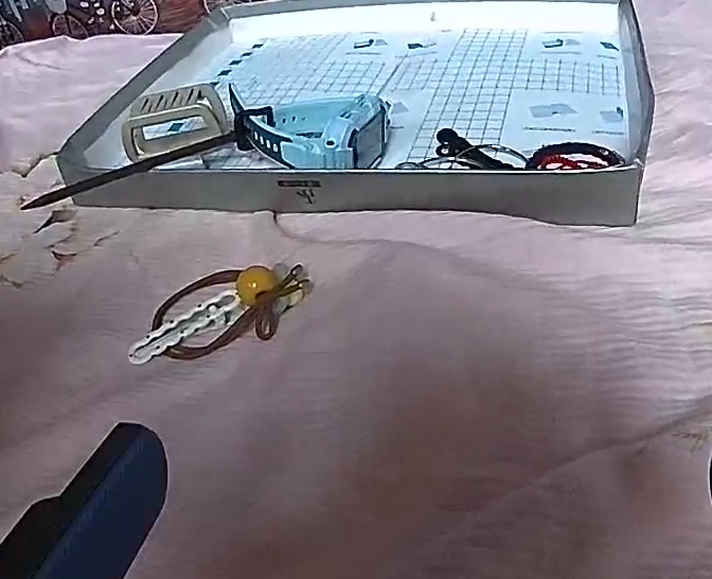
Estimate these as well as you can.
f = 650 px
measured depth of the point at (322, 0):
50.9 cm
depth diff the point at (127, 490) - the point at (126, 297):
-21.6 cm
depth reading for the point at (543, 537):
17.0 cm
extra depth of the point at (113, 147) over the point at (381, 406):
20.5 cm
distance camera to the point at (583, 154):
32.9 cm
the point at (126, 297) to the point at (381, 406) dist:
15.4 cm
